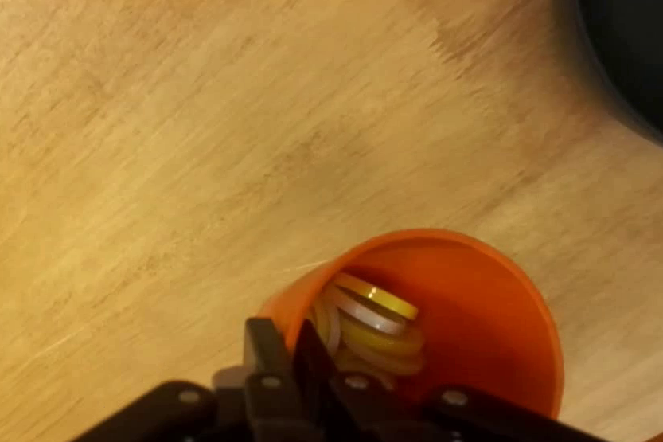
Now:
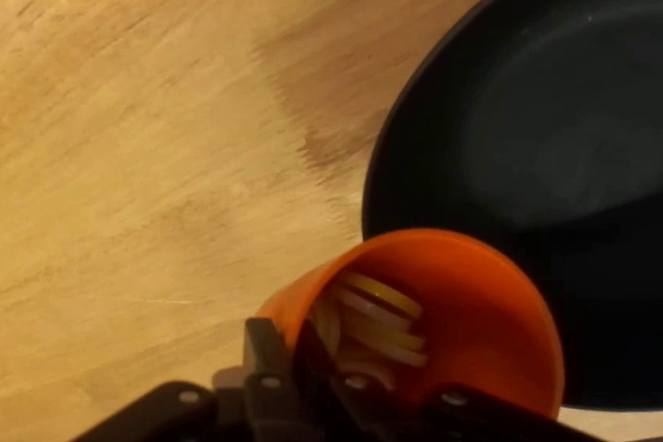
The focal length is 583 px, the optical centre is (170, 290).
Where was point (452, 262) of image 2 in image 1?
moved
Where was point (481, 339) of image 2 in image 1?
moved
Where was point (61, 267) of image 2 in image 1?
[168, 255]
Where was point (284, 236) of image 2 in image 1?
[425, 149]
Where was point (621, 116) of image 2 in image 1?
out of view
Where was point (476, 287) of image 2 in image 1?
moved
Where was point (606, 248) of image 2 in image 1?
out of view
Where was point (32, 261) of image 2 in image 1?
[133, 255]
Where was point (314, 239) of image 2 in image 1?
[459, 144]
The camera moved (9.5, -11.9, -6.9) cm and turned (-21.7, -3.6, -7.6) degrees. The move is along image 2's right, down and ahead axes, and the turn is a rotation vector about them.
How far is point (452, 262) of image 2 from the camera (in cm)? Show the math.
In image 1: it moved, so can't triangulate
Depth by eye ≈ 18.0 cm
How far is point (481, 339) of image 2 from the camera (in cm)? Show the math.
In image 1: it moved, so can't triangulate
Depth by eye ≈ 18.8 cm
